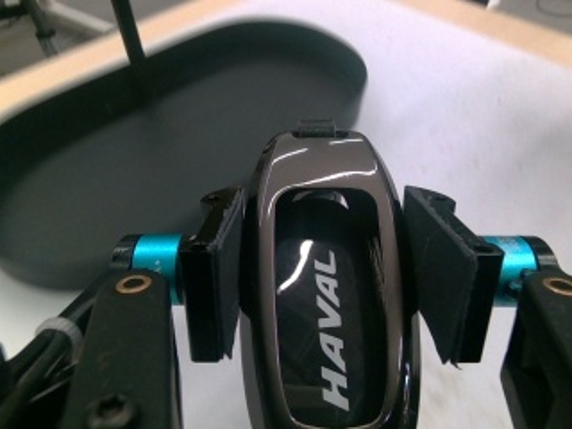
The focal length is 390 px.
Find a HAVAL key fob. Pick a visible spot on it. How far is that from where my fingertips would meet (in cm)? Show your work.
Where the fingertips would meet: at (322, 240), depth: about 11.4 cm
HAVAL key fob: at (329, 335), depth: about 8.9 cm
Ahead = object depth - fingertip depth = 8.9 - 11.4 = -2.5 cm
Right of the fingertips: about 0.0 cm
Down from the fingertips: about 2.0 cm
Straight-line distance = sqrt(ahead^2 + right^2 + down^2) = sqrt((-2.5)^2 + 0.0^2 + 2.0^2) = 3.2 cm
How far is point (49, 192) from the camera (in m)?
0.253
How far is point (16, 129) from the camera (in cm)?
25.6
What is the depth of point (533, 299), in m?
0.067
